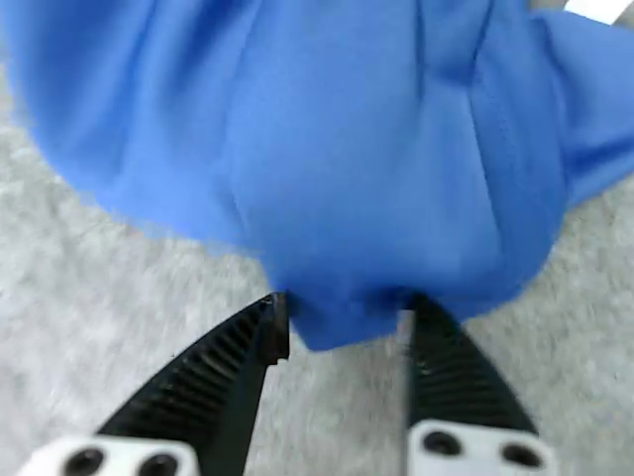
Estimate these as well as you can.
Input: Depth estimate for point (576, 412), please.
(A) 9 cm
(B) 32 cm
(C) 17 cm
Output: C
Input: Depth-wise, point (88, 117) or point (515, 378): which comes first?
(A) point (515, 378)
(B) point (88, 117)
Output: B
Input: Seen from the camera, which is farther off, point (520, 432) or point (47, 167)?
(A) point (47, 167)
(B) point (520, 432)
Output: A
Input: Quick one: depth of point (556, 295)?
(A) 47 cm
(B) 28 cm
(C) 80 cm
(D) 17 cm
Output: D
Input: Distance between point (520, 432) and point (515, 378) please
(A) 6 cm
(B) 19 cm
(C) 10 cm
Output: C
